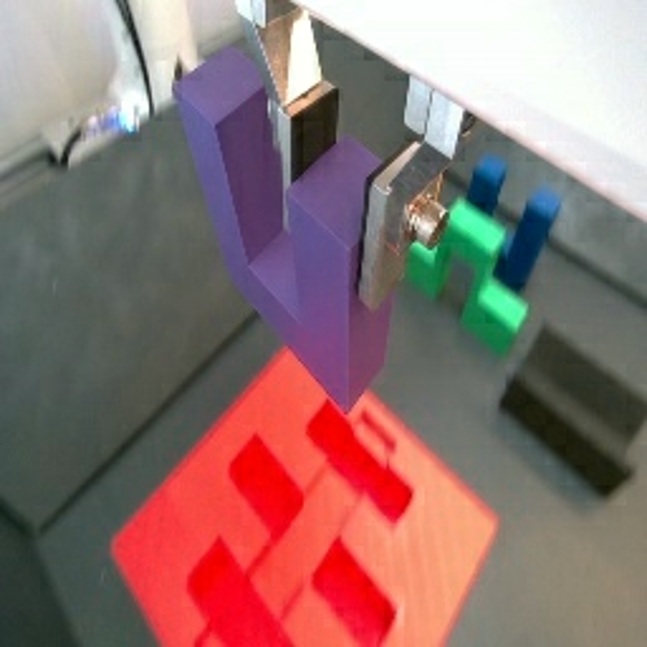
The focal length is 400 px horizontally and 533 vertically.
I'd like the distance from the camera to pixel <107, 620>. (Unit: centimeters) 34.5 cm
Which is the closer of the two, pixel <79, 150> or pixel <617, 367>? pixel <617, 367>
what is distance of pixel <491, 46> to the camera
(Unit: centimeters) 6.7 cm
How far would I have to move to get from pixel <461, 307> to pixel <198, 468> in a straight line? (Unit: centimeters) 35.2 cm
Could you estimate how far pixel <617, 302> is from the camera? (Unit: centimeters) 51.4 cm
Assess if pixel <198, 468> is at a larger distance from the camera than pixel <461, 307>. no
